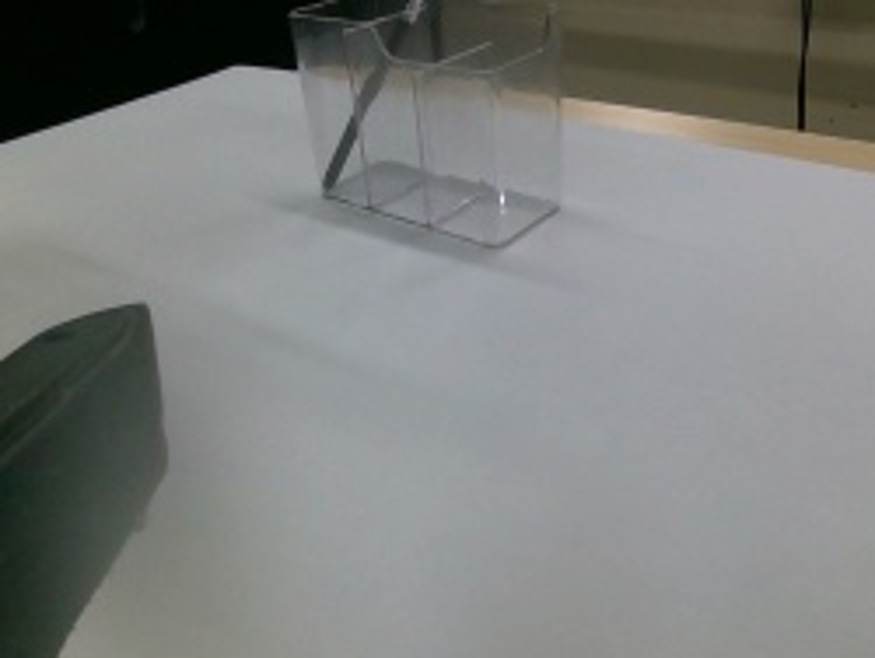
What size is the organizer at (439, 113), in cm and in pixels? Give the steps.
Actual span ≈ 12.9 cm
Edges: (309, 117), (558, 117)
Span in the image = 558 - 309 = 249 px
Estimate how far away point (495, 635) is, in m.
0.187
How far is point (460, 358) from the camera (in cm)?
28.7
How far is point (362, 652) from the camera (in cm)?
18.6
